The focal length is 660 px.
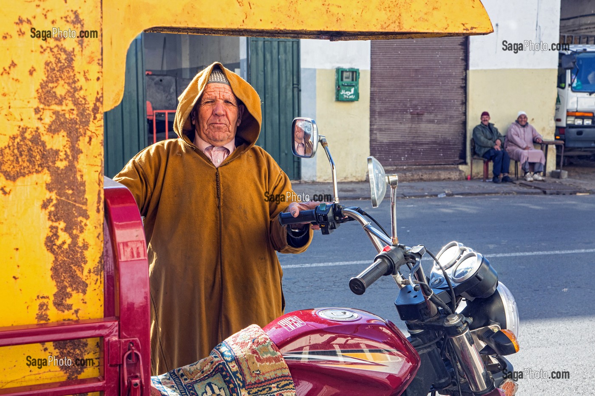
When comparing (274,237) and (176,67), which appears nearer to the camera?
(274,237)

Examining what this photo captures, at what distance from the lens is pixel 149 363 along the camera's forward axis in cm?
149

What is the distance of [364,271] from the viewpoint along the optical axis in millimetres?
1828

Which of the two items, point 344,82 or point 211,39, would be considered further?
point 211,39

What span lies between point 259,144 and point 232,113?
31.6 ft

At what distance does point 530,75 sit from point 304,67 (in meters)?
5.13

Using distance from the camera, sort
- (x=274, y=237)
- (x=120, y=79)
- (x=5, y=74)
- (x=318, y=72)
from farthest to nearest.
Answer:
(x=318, y=72)
(x=274, y=237)
(x=120, y=79)
(x=5, y=74)

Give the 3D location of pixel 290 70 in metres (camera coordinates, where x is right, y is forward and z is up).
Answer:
(-0.13, 12.63, 2.45)

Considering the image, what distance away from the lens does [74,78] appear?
134 cm

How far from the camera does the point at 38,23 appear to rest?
1.31 meters

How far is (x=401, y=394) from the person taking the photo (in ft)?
6.76

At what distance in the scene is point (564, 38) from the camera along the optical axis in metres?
17.7

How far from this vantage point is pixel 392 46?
1334 cm

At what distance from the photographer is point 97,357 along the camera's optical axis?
142 cm

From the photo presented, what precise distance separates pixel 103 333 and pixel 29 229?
0.88ft

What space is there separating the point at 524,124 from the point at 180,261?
40.4 feet

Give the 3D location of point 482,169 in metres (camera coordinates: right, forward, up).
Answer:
(3.99, 14.20, 0.61)

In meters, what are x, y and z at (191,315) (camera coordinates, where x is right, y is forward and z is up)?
(-0.44, 2.74, -0.49)

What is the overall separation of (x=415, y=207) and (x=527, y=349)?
606cm

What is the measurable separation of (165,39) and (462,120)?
997 centimetres

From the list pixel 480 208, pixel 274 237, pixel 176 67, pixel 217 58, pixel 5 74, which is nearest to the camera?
pixel 5 74

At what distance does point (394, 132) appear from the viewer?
44.8ft

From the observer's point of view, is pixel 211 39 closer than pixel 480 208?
No
